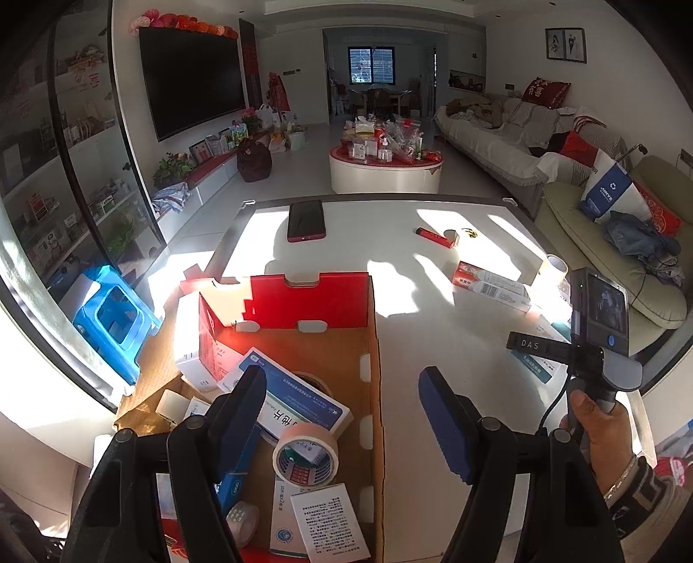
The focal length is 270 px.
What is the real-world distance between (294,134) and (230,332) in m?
3.54

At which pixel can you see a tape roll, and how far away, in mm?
(306, 457), 197 mm

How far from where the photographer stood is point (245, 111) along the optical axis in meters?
2.72

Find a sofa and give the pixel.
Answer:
[604,247]

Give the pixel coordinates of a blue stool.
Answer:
(115, 318)

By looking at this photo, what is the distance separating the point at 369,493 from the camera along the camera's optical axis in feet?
0.68

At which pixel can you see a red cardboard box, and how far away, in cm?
(329, 299), 30.8 cm

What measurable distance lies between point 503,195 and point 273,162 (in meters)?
2.45

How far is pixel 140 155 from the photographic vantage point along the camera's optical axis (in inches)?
49.02

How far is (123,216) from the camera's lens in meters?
1.11

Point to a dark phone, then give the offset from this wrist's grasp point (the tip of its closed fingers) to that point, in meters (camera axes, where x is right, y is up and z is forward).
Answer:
(306,220), offset (-0.076, 0.200, 0.409)

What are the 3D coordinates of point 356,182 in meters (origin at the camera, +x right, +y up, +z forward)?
(0.088, 0.708, 1.517)

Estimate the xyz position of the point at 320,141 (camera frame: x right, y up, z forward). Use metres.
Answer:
(-0.314, 2.243, 3.320)

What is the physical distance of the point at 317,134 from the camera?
3738 millimetres

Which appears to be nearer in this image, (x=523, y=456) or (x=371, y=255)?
(x=523, y=456)

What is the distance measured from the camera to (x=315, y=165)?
8.177ft

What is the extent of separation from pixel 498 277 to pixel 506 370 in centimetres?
15.4

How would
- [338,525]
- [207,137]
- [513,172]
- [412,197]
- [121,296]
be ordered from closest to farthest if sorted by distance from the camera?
[338,525]
[412,197]
[121,296]
[513,172]
[207,137]

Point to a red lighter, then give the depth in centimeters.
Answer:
(435,237), 47.6 centimeters

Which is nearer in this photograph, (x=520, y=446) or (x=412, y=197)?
(x=520, y=446)

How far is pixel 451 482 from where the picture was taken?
0.20m

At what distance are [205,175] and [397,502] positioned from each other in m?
2.39

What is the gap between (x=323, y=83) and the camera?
12.681ft
